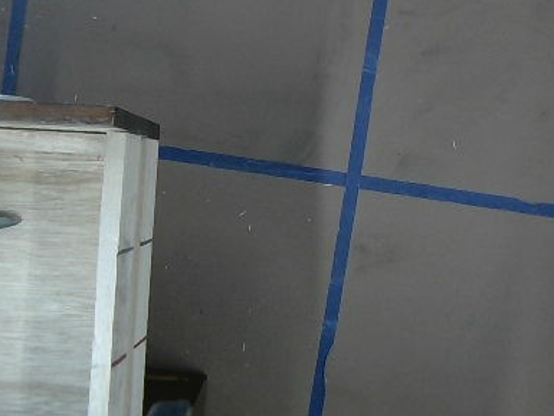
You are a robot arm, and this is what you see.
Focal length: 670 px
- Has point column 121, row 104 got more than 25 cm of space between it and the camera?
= Yes
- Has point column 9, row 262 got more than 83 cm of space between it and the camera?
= No
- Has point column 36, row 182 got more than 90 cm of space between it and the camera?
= No
